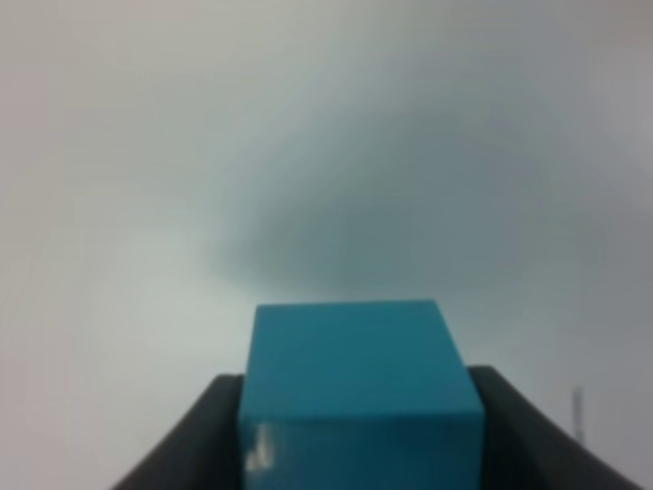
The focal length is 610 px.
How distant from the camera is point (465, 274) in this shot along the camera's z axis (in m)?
0.195

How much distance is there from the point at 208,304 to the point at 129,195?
42 mm

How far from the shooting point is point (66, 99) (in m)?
0.189

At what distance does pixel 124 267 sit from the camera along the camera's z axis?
0.197 metres

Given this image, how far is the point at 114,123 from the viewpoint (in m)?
0.190

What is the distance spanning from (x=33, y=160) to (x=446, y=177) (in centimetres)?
12.8

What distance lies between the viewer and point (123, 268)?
0.197 m

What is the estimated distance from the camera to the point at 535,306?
0.196m

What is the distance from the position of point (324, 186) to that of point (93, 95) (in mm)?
75

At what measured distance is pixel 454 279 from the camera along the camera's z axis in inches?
7.69

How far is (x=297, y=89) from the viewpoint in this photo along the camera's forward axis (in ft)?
0.613

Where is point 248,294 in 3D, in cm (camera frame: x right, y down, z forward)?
(-2.4, 1.5, 19.8)

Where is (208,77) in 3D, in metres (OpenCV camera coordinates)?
(-0.035, -0.052, 0.187)

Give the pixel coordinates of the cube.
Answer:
(357, 388)

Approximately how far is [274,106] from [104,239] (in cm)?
6.8
